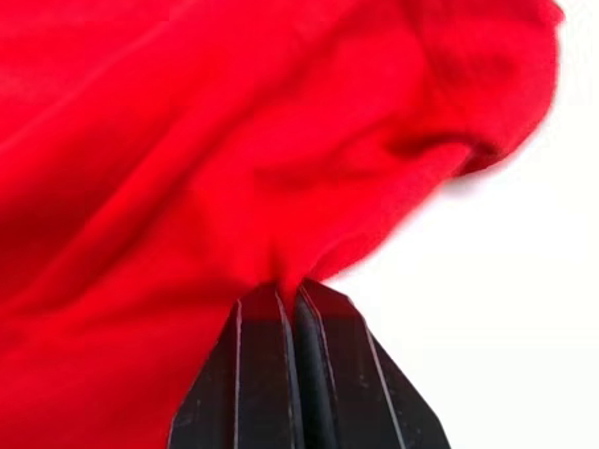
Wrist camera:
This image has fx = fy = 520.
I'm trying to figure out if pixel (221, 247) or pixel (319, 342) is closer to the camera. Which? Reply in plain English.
Pixel (319, 342), I think.

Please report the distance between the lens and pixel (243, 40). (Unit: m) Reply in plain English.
Estimated at 0.101 m.

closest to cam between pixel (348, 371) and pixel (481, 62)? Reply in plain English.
Pixel (348, 371) is closest.

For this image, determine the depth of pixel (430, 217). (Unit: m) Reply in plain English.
I'd estimate 0.116 m.

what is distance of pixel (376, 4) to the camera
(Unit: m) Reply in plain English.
Depth: 0.107 m.

